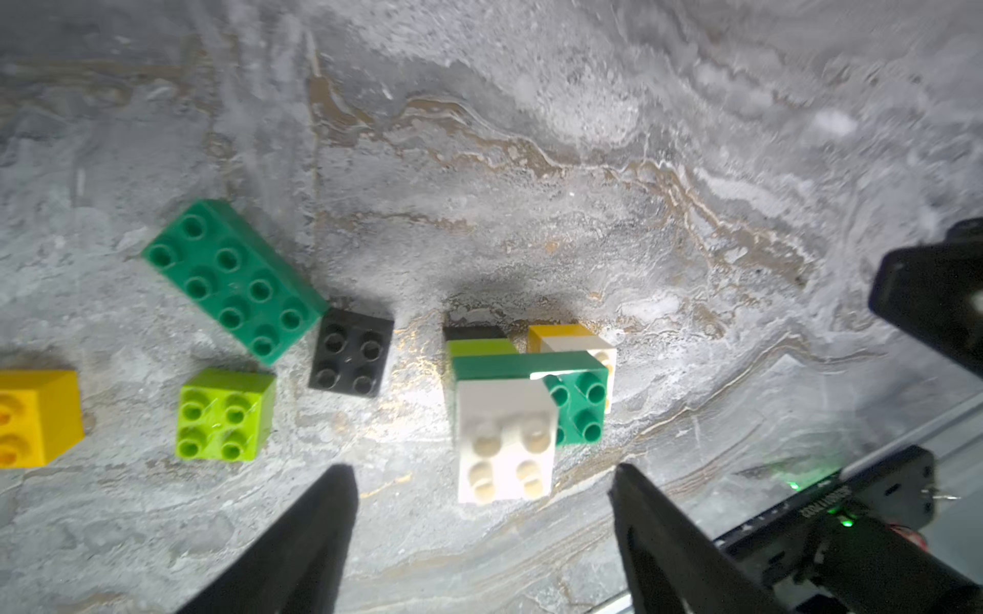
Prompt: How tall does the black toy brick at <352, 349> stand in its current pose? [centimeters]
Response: 2.2 cm

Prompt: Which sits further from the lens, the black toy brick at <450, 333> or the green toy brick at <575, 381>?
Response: the black toy brick

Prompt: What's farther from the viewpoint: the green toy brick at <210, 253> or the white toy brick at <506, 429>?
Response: the green toy brick

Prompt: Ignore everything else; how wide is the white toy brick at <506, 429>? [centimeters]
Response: 3.2 cm

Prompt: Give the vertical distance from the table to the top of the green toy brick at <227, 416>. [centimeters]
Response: 2.3 cm

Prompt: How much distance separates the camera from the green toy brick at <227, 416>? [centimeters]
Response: 15.0 cm

